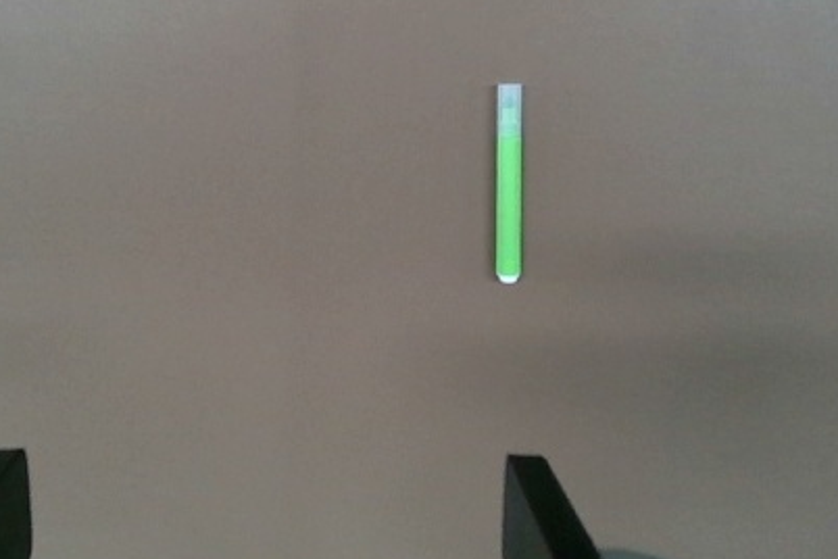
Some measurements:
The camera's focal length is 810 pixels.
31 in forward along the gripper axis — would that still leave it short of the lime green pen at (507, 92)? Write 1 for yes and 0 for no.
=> 0
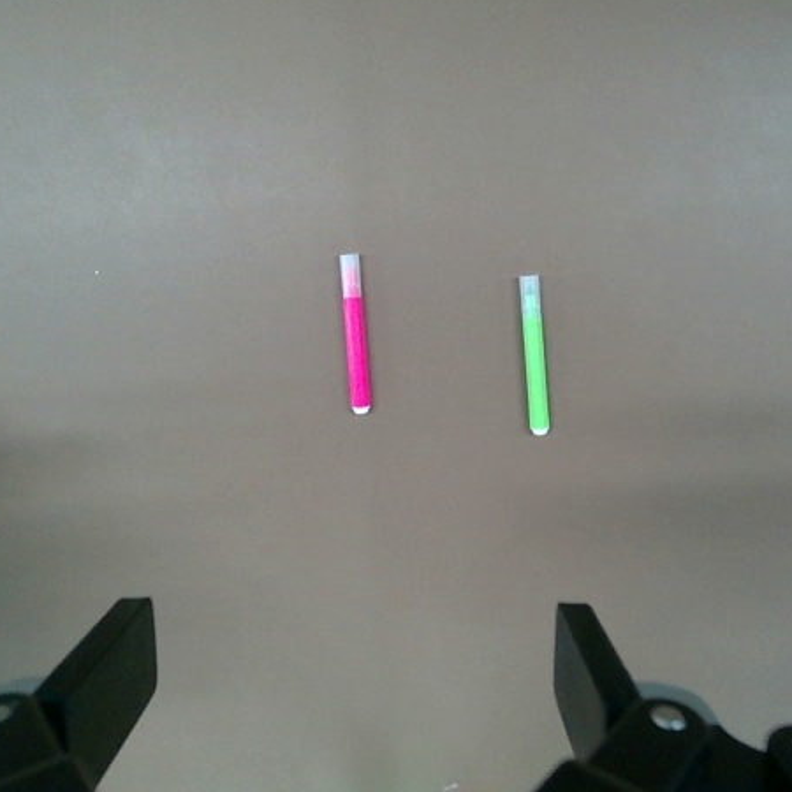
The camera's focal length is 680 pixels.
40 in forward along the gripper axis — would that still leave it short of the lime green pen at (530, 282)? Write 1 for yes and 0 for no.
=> 0
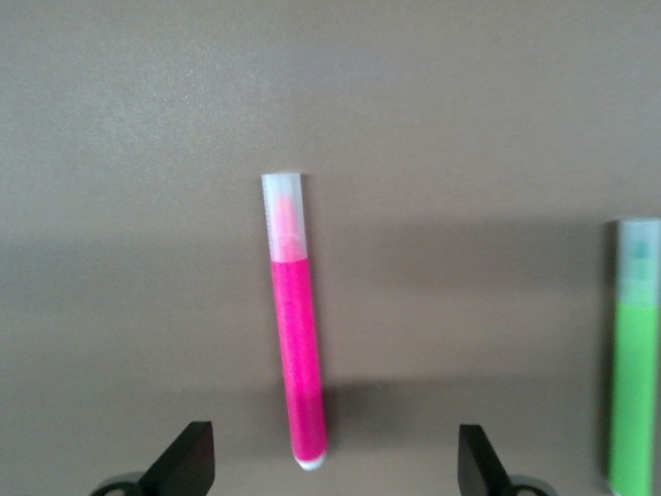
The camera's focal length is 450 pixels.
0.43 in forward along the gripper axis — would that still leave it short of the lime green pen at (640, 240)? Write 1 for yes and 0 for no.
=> 1
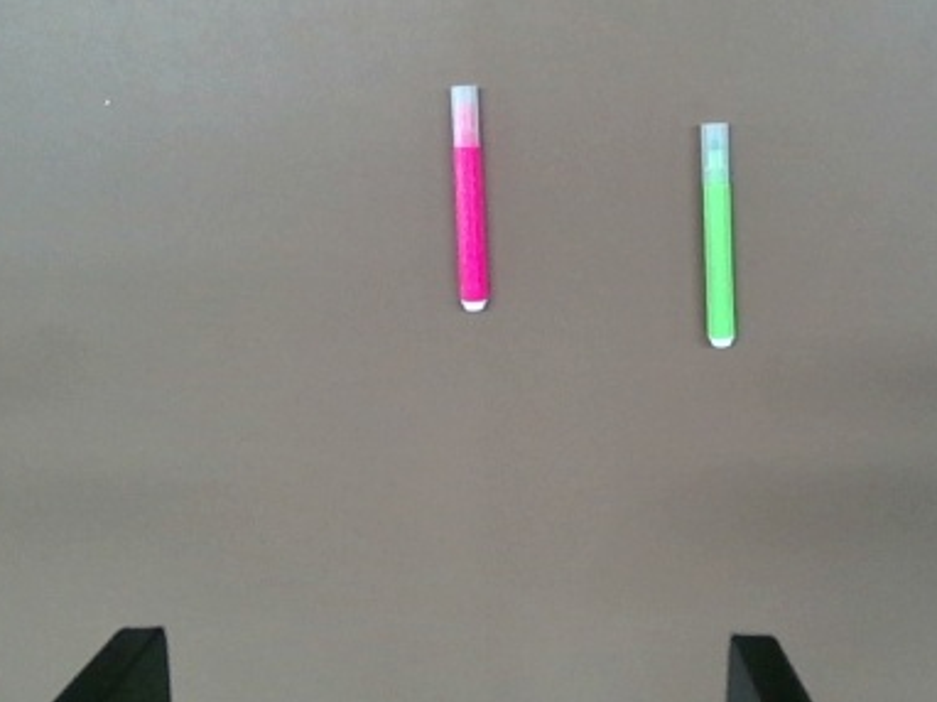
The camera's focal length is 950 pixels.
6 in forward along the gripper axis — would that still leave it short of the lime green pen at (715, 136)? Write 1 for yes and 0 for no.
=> 1
